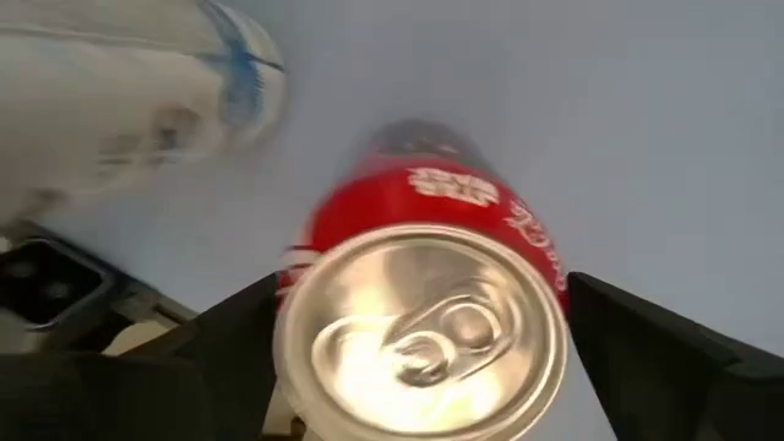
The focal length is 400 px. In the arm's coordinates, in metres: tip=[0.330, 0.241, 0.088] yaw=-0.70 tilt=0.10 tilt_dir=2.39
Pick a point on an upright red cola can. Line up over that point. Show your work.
Upright red cola can: pixel (423, 331)
Going straight down, the gripper lands at: (434, 290)
Error right in the picture ≈ -0.002 m
Error up in the picture ≈ 0.012 m, ignoring height (the point only appears below the landing spot because of the viewpoint)
Picture right, in the arm's axes = (cos(yaw), sin(yaw)) = (cos(-0.70), sin(-0.70)) = (0.765, -0.644)
Picture up, in the arm's axes = (-sin(yaw), cos(yaw)) = (0.644, 0.765)
Move = error right × picture right + error up × picture up = -0.002 × (0.765, -0.644) + 0.012 × (0.644, 0.765) = (0.006, 0.010) m
New position = tip + move = (0.330, 0.241) + (0.006, 0.010) = (0.336, 0.251) m
Length of the move = √(0.006² + 0.010²) = 0.012 m
Lined up before the move (within 0.02 m)? 0.012 < 0.02, so yes
